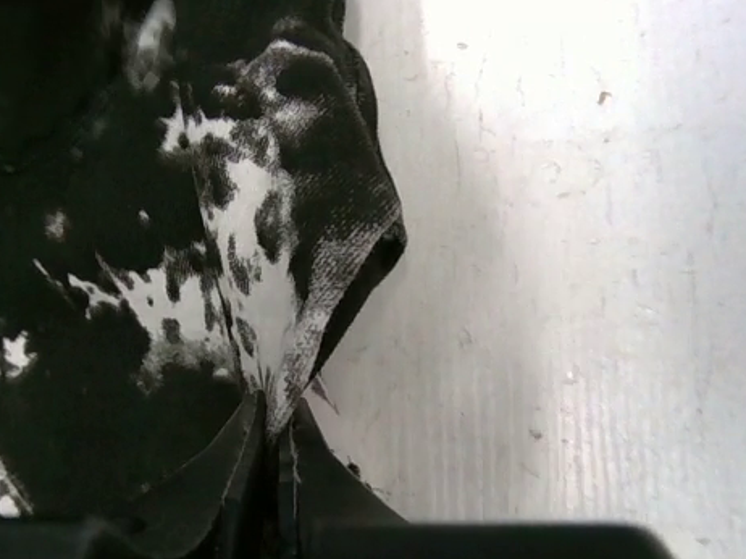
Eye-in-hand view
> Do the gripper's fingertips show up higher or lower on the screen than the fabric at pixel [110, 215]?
Lower
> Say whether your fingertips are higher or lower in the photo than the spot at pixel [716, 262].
Lower
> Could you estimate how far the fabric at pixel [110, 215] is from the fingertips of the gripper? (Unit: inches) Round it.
Approx. 4 in
